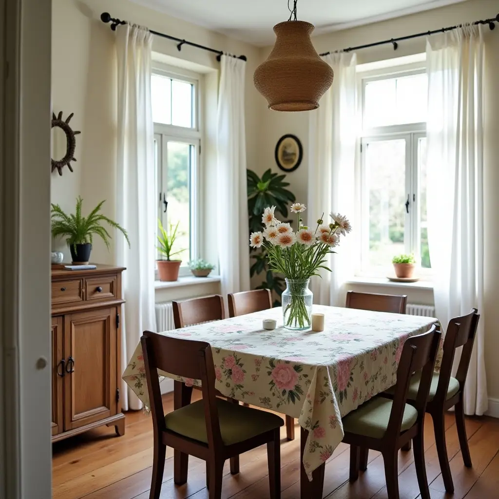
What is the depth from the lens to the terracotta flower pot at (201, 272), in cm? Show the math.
Edges: (191, 271), (211, 271)
Real size parallel to the image plane ≈ 16.9 cm
Size in the image = 211 - 191 = 20 px
Focal length ≈ 550 px
Depth = focal length × real size / size in the image = 550 × 16.9 / 20 = 464.8 cm
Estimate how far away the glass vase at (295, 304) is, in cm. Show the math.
Edges: (298, 279), (297, 330)
Real size parallel to the image plane ≈ 25.5 cm
Size in the image = √((298 - 297)² + (330 - 279)²) = 51 px
Depth = focal length × real size / size in the image = 550 × 25.5 / 51 = 275.0 cm
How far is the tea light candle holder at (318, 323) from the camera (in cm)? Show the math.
Edges: (317, 313), (317, 331)
Real size parallel to the image plane ≈ 9.3 cm
Size in the image = 331 - 313 = 18 px
Depth = focal length × real size / size in the image = 550 × 9.3 / 18 = 284.2 cm
